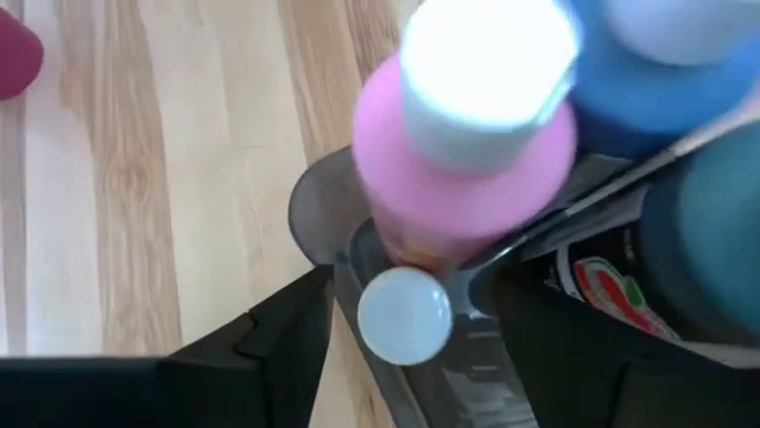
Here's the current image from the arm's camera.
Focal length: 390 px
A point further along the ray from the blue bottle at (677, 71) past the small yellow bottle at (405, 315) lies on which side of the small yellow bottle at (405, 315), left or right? left
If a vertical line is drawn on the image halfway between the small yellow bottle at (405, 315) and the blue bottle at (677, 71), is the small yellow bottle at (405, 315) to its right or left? left
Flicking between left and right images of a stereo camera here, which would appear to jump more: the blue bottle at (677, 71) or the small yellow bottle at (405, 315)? the blue bottle
